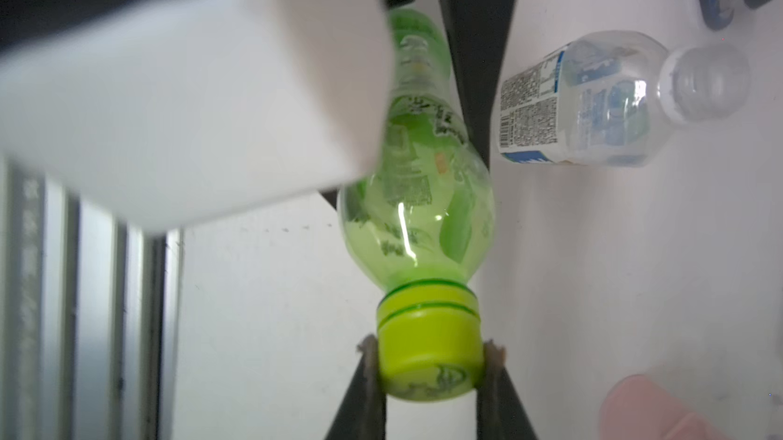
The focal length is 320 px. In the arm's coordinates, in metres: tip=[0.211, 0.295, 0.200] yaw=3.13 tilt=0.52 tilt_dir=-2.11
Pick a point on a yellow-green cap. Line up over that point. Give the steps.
Yellow-green cap: pixel (428, 314)
Where the gripper would land: (432, 360)
Error right in the image ≈ -0.004 m
Error up in the image ≈ 0.018 m
Image right, in the arm's axes = (cos(yaw), sin(yaw)) = (cos(3.13), sin(3.13)) = (-1.000, 0.012)
Image up, in the arm's axes = (-sin(yaw), cos(yaw)) = (-0.012, -1.000)
Move = error right × image right + error up × image up = -0.004 × (-1.000, 0.012) + 0.018 × (-0.012, -1.000) = (0.004, -0.018) m
Goal = tip + move = (0.211, 0.295) + (0.004, -0.018) = (0.215, 0.277) m
Distance to move = √(0.004² + (-0.018)²) = 0.018 m
Lined up before moving (within 0.02 m)? 0.018 < 0.02, so yes
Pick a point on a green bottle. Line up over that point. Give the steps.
Green bottle: pixel (415, 212)
Where the gripper would land: (432, 360)
Error right in the image ≈ -0.004 m
Error up in the image ≈ 0.042 m
Image right, in the arm's axes = (cos(yaw), sin(yaw)) = (cos(3.13), sin(3.13)) = (-1.000, 0.012)
Image up, in the arm's axes = (-sin(yaw), cos(yaw)) = (-0.012, -1.000)
Move = error right × image right + error up × image up = -0.004 × (-1.000, 0.012) + 0.042 × (-0.012, -1.000) = (0.003, -0.042) m
Goal = tip + move = (0.211, 0.295) + (0.003, -0.042) = (0.214, 0.253) m
Distance to move = √(0.003² + (-0.042)²) = 0.042 m
Lined up before moving (within 0.02 m)? 0.042 ≥ 0.02, so no
